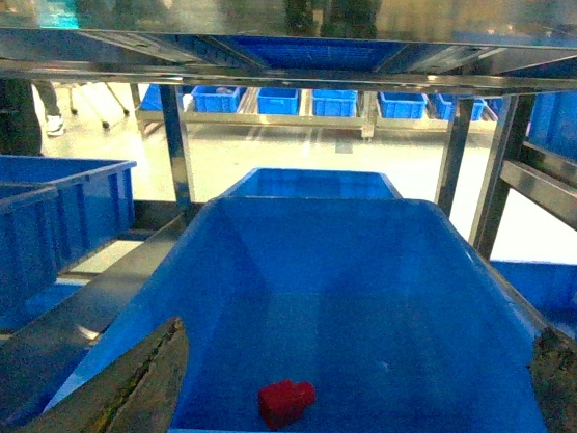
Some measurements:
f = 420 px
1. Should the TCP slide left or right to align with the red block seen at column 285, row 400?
left
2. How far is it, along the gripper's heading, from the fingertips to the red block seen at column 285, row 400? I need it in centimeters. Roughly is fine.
21cm
